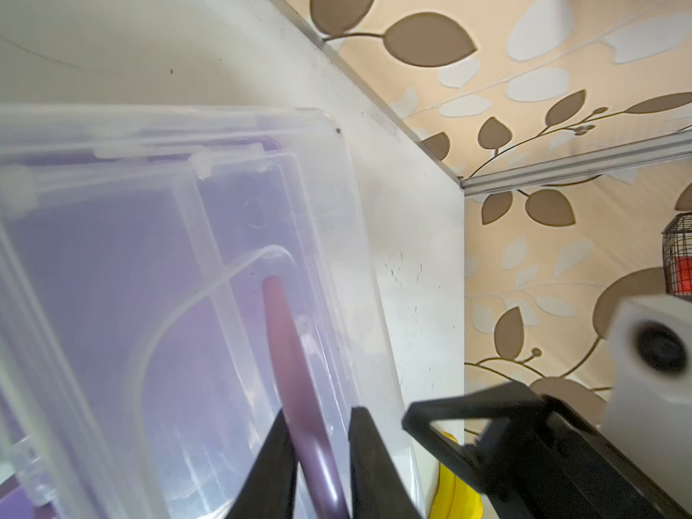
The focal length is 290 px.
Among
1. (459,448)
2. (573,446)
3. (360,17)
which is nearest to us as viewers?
(573,446)

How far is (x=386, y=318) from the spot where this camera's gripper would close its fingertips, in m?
0.323

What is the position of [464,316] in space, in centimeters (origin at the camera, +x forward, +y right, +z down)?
(66.5, 25.9, 11.8)

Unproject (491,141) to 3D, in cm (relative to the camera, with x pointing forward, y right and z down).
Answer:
(57.2, 27.3, -21.0)

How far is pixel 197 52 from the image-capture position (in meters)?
0.212

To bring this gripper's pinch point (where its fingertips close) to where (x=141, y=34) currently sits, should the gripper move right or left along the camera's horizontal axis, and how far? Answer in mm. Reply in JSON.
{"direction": "left", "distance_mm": 129}

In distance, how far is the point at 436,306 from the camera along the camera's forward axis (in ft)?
1.792

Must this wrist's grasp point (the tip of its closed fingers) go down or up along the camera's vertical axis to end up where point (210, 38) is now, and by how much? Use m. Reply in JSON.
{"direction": "up", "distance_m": 0.215}

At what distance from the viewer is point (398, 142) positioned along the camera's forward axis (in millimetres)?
461

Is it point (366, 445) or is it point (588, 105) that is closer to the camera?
point (366, 445)

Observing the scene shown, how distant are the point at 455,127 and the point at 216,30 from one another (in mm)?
427

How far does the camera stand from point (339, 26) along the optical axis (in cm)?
33.8

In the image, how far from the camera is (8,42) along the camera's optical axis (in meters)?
0.135

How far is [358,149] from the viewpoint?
1.225 feet

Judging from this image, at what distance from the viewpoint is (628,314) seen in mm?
141

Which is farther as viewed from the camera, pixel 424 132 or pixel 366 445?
pixel 424 132

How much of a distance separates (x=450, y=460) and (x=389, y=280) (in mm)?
260

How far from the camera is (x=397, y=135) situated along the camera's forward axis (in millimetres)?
458

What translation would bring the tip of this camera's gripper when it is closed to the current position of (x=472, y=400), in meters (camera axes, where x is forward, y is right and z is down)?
(0.075, 0.079, 0.023)

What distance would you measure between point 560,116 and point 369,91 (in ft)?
1.060

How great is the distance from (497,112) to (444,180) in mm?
144

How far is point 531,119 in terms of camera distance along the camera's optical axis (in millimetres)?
506

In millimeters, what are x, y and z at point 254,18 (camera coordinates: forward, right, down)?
(256, -84, -204)

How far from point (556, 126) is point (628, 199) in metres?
0.214

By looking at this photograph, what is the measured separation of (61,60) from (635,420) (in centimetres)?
34.9

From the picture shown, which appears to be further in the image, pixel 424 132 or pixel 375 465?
pixel 424 132

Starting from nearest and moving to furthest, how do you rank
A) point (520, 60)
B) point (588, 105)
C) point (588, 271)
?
point (520, 60)
point (588, 105)
point (588, 271)
